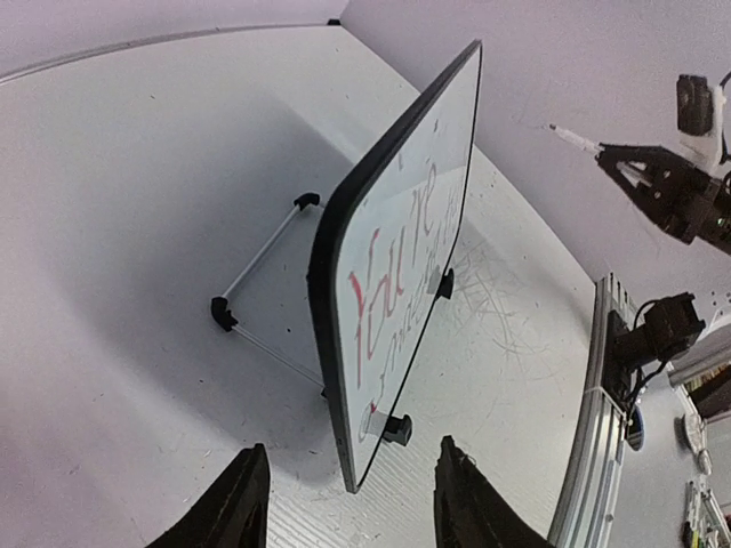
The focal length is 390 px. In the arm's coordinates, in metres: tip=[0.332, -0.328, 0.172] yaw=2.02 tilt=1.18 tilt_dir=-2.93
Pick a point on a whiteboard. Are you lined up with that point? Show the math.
Whiteboard: at (356, 257)
Spot straight below the gripper: (227, 492)
Gap right in the image ~ -0.012 m, after correcting for the viewing angle (in raw pixels, the point is right of the landing spot)
Gap up in the image ~ 0.050 m
Image right, in the arm's axes = (cos(yaw), sin(yaw)) = (cos(2.02), sin(2.02)) = (-0.434, 0.901)
Image up, in the arm's axes = (-sin(yaw), cos(yaw)) = (-0.901, -0.434)
Move = gap right * image right + gap up * image up = -0.012 * (-0.434, 0.901) + 0.050 * (-0.901, -0.434) = (-0.040, -0.033) m
Target = tip + move = (0.332, -0.328) + (-0.040, -0.033) = (0.292, -0.361) m
Length of the move = sqrt((-0.040)**2 + (-0.033)**2) = 0.052 m
Lined up (within 0.02 m)? 0.052 >= 0.02, so no
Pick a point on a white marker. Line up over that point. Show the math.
White marker: at (575, 139)
Spot straight below the gripper: (227, 492)
Gap right in the image ~ 0.198 m
Gap up in the image ~ 0.260 m
Image right, in the arm's axes = (cos(yaw), sin(yaw)) = (cos(2.02), sin(2.02)) = (-0.434, 0.901)
Image up, in the arm's axes = (-sin(yaw), cos(yaw)) = (-0.901, -0.434)
Move = gap right * image right + gap up * image up = 0.198 * (-0.434, 0.901) + 0.260 * (-0.901, -0.434) = (-0.320, 0.066) m
Target = tip + move = (0.332, -0.328) + (-0.320, 0.066) = (0.012, -0.262) m
Length of the move = sqrt((-0.320)**2 + 0.066**2) = 0.327 m
Lined up already (within 0.02 m)? 0.327 >= 0.02, so no
